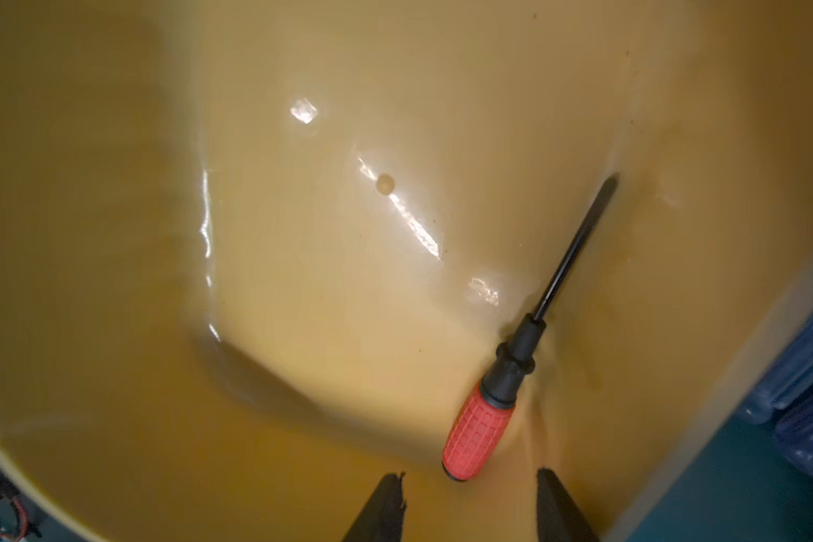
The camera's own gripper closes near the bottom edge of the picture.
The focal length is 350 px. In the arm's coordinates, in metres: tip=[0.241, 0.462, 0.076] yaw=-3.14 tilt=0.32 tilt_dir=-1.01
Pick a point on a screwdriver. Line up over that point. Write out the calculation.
Screwdriver: at (478, 433)
Going straight down, the gripper lands at: (480, 425)
Error right in the picture: about -0.001 m
Error up in the picture: about -0.004 m
Picture right, in the arm's axes = (cos(yaw), sin(yaw)) = (cos(-3.14), sin(-3.14)) = (-1.000, -0.002)
Picture up, in the arm's axes = (-sin(yaw), cos(yaw)) = (0.002, -1.000)
Move = error right * picture right + error up * picture up = -0.001 * (-1.000, -0.002) + (-0.004) * (0.002, -1.000) = (0.001, 0.004) m
Goal = tip + move = (0.241, 0.462) + (0.001, 0.004) = (0.242, 0.466) m
Length of the move = sqrt(0.001^2 + 0.004^2) = 0.004 m
Lined up before moving (within 0.02 m)? 0.004 < 0.02, so yes
